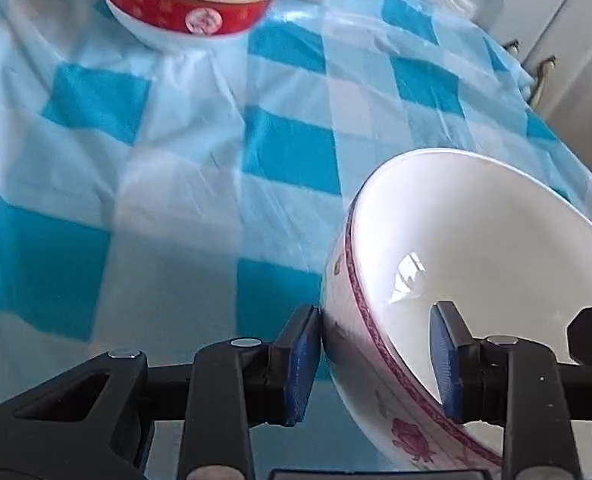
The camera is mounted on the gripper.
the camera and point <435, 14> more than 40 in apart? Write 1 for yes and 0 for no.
0

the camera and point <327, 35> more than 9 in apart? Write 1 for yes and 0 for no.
1

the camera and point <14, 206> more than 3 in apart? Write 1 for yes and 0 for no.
1

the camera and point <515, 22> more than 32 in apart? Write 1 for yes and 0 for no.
0

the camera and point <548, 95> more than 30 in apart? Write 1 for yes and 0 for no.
0

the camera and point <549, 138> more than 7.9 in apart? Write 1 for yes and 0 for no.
1

